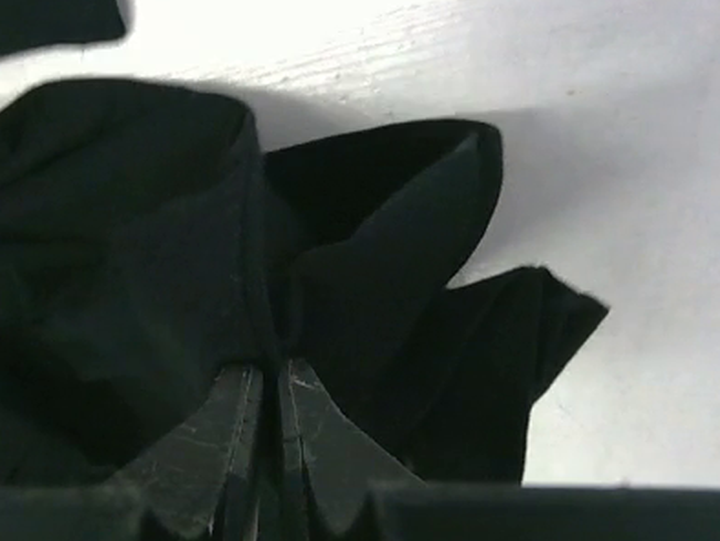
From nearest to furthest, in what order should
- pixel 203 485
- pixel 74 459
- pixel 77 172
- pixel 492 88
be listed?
pixel 203 485, pixel 492 88, pixel 77 172, pixel 74 459

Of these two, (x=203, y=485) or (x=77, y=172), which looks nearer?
(x=203, y=485)

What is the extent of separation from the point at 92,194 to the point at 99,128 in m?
0.028

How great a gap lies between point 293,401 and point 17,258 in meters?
0.244

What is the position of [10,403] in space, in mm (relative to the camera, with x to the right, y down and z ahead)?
(-168, 64, 329)

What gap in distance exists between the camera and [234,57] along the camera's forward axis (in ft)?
0.857

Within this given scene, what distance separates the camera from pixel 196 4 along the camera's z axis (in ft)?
0.843

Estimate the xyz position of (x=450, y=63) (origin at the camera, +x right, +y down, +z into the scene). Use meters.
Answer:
(0.030, -0.071, 0.252)

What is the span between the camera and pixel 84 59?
0.274 meters

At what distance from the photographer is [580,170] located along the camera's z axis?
0.844 feet

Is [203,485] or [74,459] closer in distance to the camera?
[203,485]

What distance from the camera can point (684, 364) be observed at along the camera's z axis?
274 mm

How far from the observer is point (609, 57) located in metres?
0.244

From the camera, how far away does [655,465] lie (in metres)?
0.290

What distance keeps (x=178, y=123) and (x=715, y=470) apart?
9.65 inches

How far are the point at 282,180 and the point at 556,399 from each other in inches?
5.33

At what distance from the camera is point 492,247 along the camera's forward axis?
0.887 feet

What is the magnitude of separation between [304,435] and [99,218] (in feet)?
0.758

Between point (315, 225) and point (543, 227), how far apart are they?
0.270ft

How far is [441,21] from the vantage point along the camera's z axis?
24.8cm

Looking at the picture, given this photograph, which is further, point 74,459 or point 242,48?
point 74,459

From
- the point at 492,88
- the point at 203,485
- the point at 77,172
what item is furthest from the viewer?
the point at 77,172

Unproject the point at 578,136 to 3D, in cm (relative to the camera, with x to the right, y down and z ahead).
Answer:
(7.3, -4.6, 25.4)
